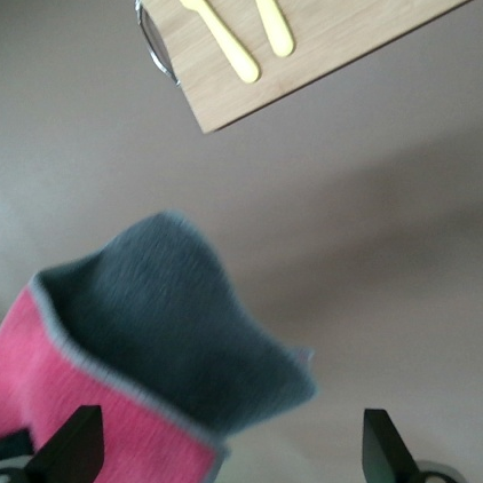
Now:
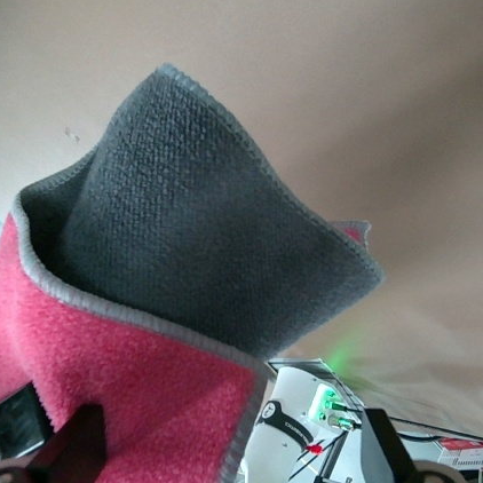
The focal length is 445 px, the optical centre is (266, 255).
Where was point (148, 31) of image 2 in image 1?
[97, 147]
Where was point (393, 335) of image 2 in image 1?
[255, 460]
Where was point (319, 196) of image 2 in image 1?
hidden
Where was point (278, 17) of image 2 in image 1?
[215, 171]
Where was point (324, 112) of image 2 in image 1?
[235, 249]
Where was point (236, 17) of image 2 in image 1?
[180, 160]
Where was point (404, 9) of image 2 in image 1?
[310, 193]
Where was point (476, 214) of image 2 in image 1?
[341, 355]
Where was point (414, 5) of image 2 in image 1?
[318, 192]
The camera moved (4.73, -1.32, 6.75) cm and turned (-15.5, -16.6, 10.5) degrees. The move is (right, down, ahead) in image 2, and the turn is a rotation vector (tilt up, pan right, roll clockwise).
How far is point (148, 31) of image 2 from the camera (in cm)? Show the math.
Same point in image 1: (97, 147)
Lens distortion: small
Corrected for the turn = (97, 147) rotated by (15.5, 16.6, -10.5) degrees = (196, 44)
Parallax in x = 196 − 148 = 48 px
Pixels from centre = 196 − 266 = -70 px
Depth = (focal length × move right − pixels from centre × move ahead) ÷ parallax = (445 × 4.73 − (-70) × 6.75) ÷ 48 = (2104.85 − (-472.5)) ÷ 48 = 2577.35 ÷ 48 = 53.7 cm
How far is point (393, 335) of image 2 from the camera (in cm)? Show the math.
Same point in image 1: (255, 460)
Lens distortion: small
Corrected for the turn = (255, 460) rotated by (15.5, 16.6, -10.5) degrees = (408, 320)
Parallax in x = 408 − 393 = 15 px
Pixels from centre = 408 − 266 = 142 px
Depth = (focal length × move right − pixels from centre × move ahead) ÷ parallax = (445 × 4.73 − 142 × 6.75) ÷ 15 = (2104.85 − 958.5) ÷ 15 = 1146.35 ÷ 15 = 76.4 cm
